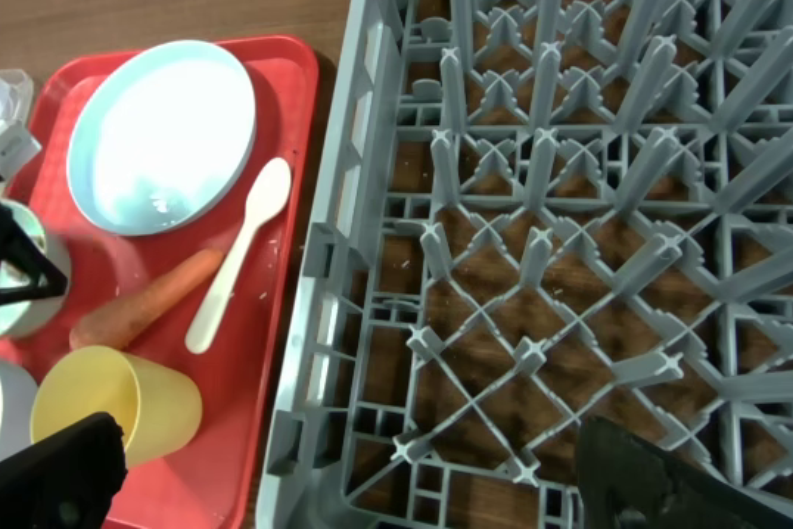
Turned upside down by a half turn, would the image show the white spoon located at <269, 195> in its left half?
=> No
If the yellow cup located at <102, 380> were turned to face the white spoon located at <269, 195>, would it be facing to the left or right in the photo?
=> Right
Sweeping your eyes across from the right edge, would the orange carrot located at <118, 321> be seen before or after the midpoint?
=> After
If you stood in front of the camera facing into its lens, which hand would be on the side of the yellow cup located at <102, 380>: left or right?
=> Right
